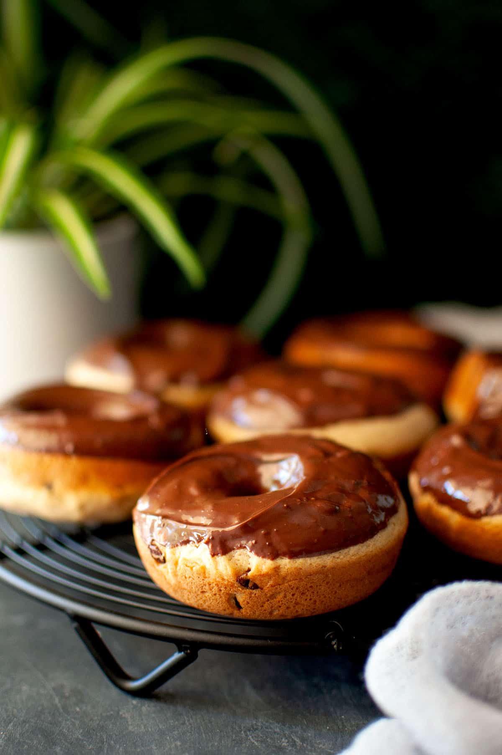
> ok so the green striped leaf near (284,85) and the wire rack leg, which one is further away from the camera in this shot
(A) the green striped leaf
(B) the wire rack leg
(A) the green striped leaf
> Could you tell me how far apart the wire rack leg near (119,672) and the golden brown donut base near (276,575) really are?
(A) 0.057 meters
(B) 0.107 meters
(A) 0.057 meters
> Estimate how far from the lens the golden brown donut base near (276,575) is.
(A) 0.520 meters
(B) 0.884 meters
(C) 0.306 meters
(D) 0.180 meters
(C) 0.306 meters
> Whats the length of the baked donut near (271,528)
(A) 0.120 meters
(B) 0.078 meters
(B) 0.078 meters
